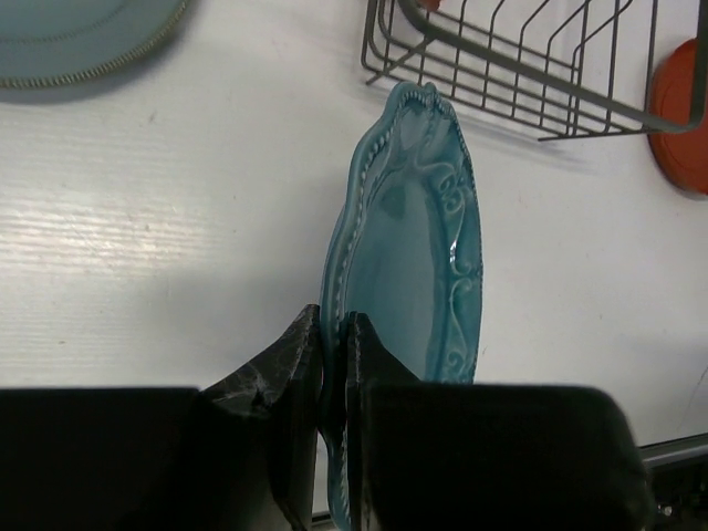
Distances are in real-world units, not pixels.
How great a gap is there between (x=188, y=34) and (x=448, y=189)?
0.202m

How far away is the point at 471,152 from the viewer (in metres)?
0.367

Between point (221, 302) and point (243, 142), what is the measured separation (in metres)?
0.109

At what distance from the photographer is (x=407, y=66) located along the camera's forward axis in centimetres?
32.7

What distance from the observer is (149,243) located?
0.271 meters

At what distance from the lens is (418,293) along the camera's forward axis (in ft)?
0.701

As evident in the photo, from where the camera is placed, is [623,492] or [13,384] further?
[13,384]

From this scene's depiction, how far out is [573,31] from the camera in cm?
41.3

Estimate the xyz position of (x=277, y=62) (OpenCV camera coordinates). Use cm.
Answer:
(-5.4, -14.5, 30.3)

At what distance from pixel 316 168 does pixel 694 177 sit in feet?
1.426

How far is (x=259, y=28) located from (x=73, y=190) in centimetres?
16.3

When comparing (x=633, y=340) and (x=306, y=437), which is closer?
(x=306, y=437)

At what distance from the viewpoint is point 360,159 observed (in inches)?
5.00

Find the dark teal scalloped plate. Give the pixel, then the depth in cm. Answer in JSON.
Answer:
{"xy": [415, 254], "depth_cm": 20.4}

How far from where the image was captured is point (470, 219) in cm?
23.7

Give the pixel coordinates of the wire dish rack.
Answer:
(520,83)

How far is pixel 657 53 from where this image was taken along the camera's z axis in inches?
18.16

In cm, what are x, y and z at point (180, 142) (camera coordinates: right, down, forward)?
(-11.1, -8.2, 27.8)

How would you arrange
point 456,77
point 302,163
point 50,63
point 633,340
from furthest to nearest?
1. point 633,340
2. point 456,77
3. point 302,163
4. point 50,63

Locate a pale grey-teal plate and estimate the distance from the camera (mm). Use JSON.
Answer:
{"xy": [77, 39], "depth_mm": 244}
